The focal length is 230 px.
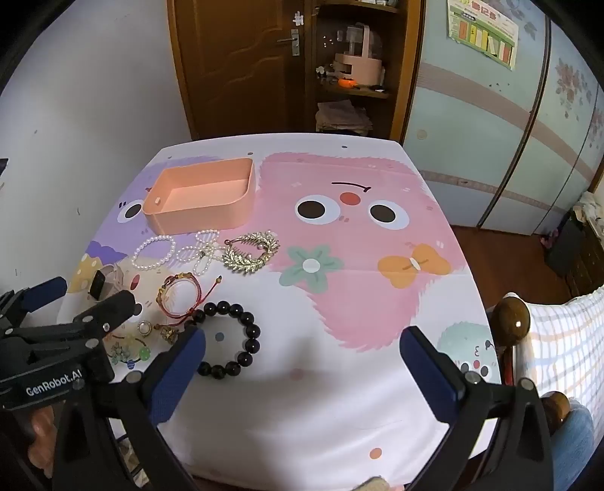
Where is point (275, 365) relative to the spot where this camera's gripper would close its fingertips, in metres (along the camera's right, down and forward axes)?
(-0.027, 0.065, 0.077)

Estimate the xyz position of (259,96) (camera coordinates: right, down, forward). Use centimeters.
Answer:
(-28.5, -107.4, 122.0)

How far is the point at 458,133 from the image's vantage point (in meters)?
0.757

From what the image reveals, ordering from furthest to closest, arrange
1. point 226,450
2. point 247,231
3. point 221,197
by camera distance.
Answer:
point 221,197
point 247,231
point 226,450

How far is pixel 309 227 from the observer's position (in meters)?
0.316

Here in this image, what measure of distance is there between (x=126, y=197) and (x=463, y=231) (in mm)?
1674

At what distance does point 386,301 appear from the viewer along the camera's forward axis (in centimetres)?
24.7

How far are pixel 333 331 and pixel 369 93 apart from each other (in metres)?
0.937

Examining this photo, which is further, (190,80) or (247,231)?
(190,80)

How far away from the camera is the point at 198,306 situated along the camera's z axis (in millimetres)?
243

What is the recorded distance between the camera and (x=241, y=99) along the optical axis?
1.225 metres

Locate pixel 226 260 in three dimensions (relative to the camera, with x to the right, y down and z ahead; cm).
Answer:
(-9.5, 0.0, 27.8)

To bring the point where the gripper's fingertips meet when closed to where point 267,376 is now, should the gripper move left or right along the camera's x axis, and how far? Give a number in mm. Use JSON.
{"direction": "left", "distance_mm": 35}

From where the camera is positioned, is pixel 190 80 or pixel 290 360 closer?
pixel 290 360

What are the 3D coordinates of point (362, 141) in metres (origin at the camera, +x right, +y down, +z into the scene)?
(0.146, -0.291, 0.497)

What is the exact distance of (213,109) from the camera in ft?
4.148

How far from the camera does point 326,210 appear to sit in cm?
33.7

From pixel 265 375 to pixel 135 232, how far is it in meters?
0.316

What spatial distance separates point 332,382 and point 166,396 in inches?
6.57

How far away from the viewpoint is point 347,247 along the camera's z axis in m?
0.295

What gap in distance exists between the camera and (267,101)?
125.2 cm

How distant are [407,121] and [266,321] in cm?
95.4

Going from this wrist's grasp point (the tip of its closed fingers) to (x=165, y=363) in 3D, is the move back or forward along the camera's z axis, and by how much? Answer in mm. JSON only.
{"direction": "back", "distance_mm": 58}

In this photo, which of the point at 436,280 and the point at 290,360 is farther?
the point at 436,280

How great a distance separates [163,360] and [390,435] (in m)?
0.203

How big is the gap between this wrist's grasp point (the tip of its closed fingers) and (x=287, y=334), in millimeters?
106

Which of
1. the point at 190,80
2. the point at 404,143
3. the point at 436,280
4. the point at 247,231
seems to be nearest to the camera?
the point at 436,280
